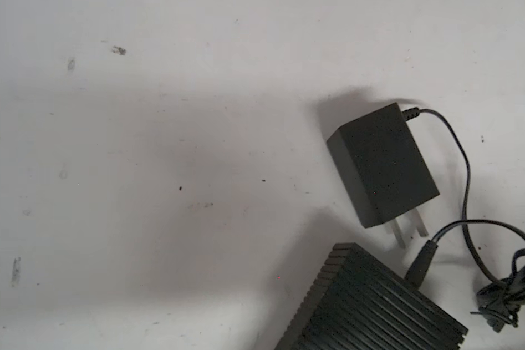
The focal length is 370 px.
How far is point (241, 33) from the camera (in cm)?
20.6
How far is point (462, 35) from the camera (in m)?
0.231
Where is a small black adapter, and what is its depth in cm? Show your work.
Position in the image: (390, 184)
Opposite edges: (360, 117), (402, 213)
Size in pixels = √((402 − 360)² + (213 − 117)²) = 105 px
Actual size ≈ 4.7 cm
Depth = focal length × actual size ÷ size in pixels = 370 × 4.7 ÷ 105 = 16.6 cm
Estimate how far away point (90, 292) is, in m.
0.171
